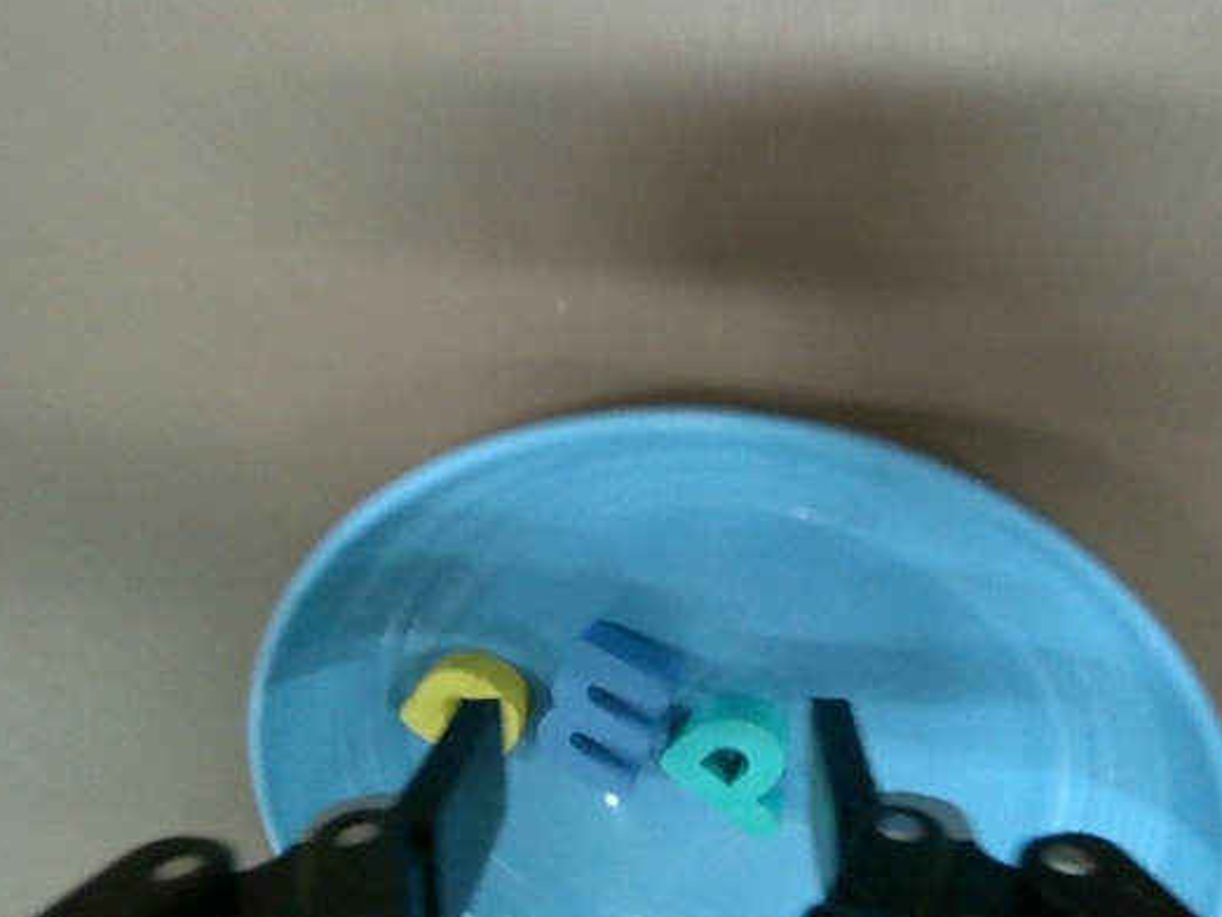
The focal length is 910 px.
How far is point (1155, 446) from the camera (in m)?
0.16
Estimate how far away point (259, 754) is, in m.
0.18
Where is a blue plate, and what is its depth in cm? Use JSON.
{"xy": [815, 559], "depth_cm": 17.6}
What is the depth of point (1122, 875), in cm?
10.2
